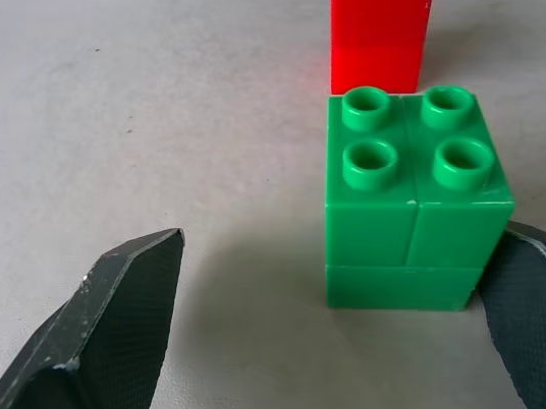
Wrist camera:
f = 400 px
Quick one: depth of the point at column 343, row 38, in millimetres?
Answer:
129
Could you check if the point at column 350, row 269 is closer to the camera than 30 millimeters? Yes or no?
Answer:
no
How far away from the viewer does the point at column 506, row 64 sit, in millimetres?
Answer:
146
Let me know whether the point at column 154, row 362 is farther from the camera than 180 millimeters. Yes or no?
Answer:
no
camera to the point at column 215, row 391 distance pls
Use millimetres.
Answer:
84
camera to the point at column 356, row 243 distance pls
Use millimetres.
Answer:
74
